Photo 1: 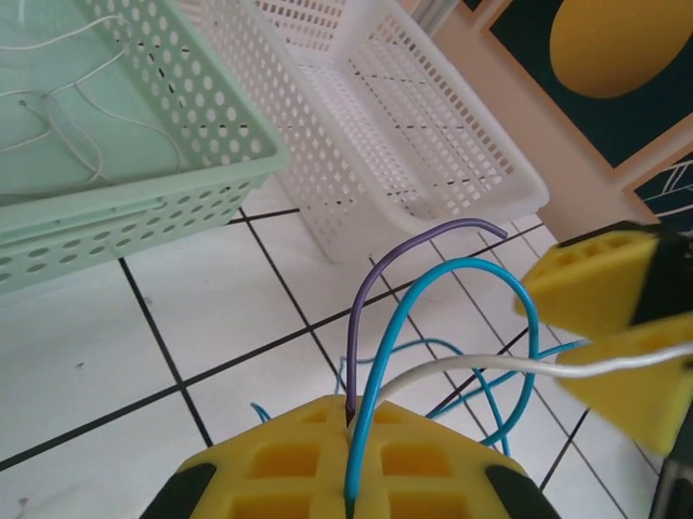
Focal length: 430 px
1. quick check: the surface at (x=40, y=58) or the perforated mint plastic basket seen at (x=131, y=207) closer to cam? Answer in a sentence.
The closer one is the perforated mint plastic basket seen at (x=131, y=207).
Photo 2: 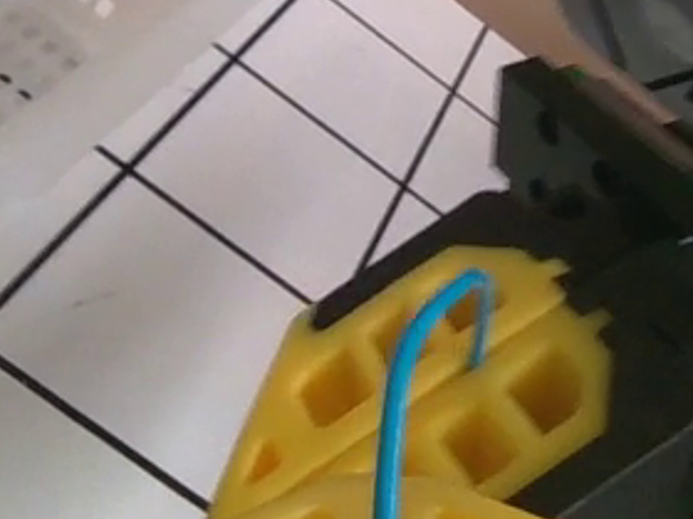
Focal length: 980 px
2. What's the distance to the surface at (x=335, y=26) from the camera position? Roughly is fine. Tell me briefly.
The camera is 52 cm from the surface at (x=335, y=26).
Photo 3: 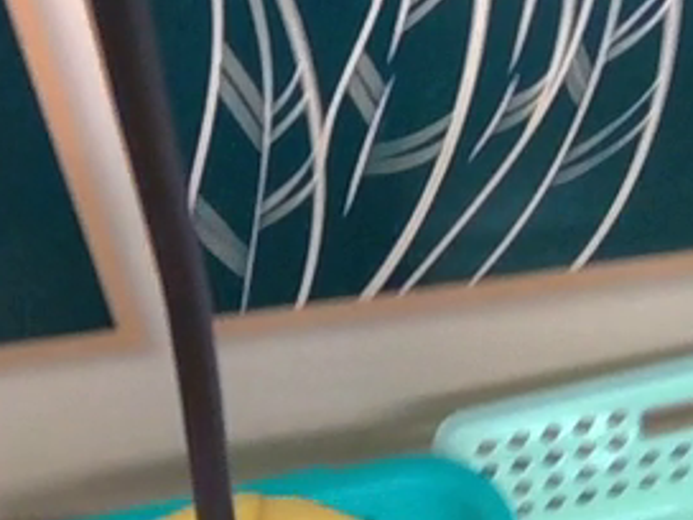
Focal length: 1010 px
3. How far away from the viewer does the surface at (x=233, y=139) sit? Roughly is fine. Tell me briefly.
It's roughly 42 cm from the lens.
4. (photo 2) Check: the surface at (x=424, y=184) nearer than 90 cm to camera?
yes
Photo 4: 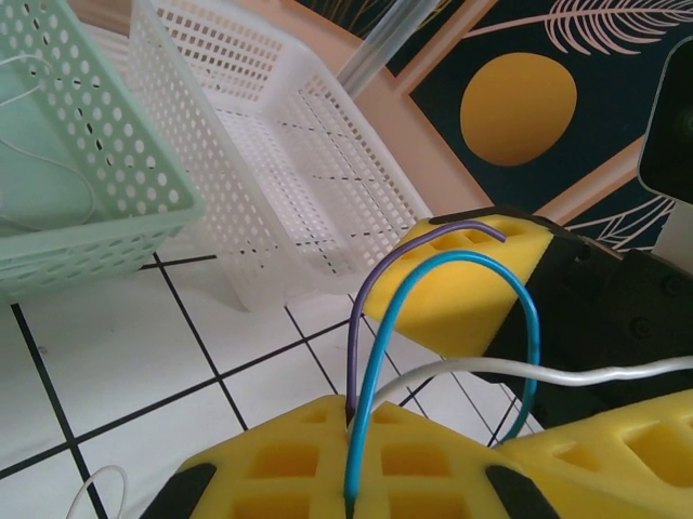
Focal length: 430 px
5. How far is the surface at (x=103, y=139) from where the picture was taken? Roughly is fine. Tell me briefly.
Close to 31 cm.
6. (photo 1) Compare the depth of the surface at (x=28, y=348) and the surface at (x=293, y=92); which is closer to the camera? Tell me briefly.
The surface at (x=28, y=348), I think.
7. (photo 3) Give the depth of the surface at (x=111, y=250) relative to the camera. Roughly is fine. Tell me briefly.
46 cm.
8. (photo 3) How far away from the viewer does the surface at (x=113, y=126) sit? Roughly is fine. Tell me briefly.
Roughly 42 cm from the viewpoint.
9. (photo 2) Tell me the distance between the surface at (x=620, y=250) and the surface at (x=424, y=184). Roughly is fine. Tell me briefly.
Looks like 33 cm.
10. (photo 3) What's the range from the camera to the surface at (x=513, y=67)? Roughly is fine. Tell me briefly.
41 cm or so.
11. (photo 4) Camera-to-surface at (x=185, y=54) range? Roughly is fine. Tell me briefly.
I'd estimate 45 cm.
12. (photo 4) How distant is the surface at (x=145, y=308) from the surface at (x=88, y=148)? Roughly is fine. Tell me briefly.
Best guess: 13 cm.
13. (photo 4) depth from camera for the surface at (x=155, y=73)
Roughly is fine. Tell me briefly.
Close to 36 cm.
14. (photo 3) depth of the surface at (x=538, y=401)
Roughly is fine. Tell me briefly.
Somewhere near 46 cm.
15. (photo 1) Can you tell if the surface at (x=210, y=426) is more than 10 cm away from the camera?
yes
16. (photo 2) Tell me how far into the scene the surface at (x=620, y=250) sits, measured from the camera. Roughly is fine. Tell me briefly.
Looks like 15 cm.
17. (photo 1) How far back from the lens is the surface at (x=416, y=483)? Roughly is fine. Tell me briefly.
Depth: 6 cm.
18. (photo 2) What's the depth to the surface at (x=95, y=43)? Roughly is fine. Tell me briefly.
40 cm or so.
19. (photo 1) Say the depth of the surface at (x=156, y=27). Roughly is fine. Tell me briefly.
I'd say 31 cm.
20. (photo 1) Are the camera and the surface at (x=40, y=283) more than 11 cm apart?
yes
